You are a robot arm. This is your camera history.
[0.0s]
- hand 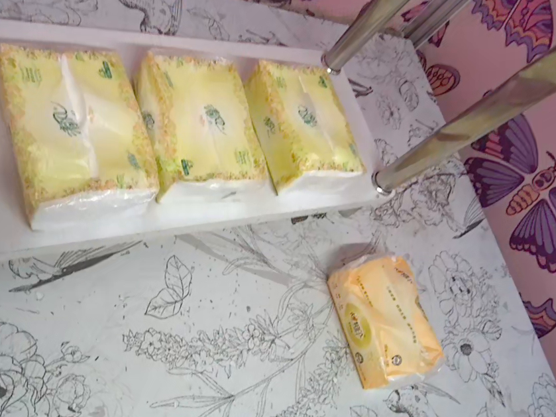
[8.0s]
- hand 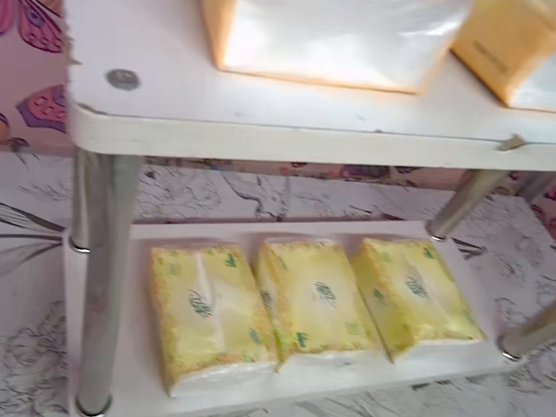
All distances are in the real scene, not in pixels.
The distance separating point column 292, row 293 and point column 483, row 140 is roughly 0.27 m.
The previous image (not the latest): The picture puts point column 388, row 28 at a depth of 0.87 m.
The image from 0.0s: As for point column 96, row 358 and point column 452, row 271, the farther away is point column 452, row 271.
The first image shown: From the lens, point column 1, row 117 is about 0.32 m away.
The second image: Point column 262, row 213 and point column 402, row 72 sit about 0.45 m from each other.
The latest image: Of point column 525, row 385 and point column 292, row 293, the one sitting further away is point column 525, row 385.
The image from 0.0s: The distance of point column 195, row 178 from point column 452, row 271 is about 0.44 m.
